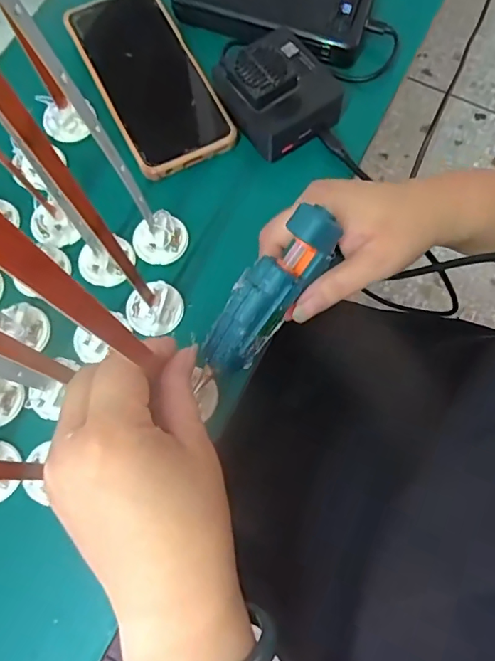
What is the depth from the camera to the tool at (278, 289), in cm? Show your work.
Edge pixels: (331, 214), (207, 367)
Actual size across the view ≈ 11.5 cm
Apparent size = √((331 - 207)² + (367 - 214)²) = 197 px
Focal length ≈ 500 px
Distance from the camera = focal length · actual size / apparent size = 500 · 11.5 / 197 = 29.2 cm
